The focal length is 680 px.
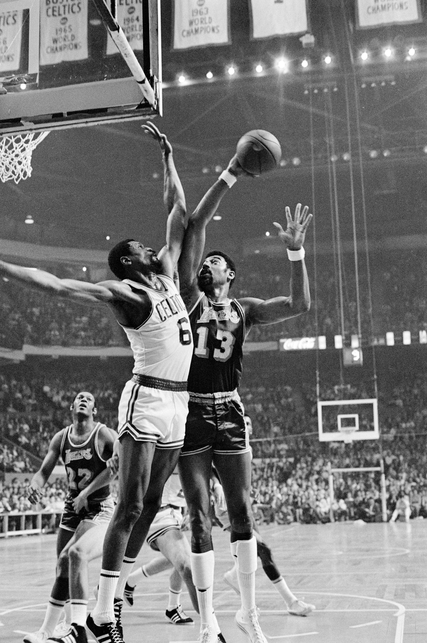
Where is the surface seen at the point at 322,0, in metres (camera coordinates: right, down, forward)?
(2.85, -8.37, 17.66)

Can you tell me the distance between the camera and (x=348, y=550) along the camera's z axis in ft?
39.3

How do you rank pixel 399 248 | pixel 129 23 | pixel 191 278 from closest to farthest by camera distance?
pixel 191 278
pixel 129 23
pixel 399 248

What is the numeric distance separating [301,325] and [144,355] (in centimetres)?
2288

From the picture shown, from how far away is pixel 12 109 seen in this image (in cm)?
545

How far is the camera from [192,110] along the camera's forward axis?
2348cm

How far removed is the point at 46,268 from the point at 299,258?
23116 mm

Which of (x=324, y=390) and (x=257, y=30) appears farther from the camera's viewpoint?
(x=324, y=390)

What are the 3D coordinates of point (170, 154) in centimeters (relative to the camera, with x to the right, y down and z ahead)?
(-32, -123, 496)

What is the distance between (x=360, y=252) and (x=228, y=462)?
77.9 feet

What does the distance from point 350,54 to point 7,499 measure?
16.0 metres

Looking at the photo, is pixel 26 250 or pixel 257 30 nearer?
pixel 257 30

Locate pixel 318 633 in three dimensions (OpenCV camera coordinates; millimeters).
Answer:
(752, 2230, 4840)

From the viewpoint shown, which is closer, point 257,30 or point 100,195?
point 257,30

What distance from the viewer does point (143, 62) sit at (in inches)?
210

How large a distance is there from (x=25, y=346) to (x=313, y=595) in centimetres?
2015

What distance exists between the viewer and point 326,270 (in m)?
27.0

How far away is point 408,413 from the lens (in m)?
25.2

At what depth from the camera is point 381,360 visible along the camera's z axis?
26.4 metres

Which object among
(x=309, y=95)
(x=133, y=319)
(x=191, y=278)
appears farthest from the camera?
(x=309, y=95)

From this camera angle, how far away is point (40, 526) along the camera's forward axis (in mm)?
18422

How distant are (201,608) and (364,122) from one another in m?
22.6

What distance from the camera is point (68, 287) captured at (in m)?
3.59
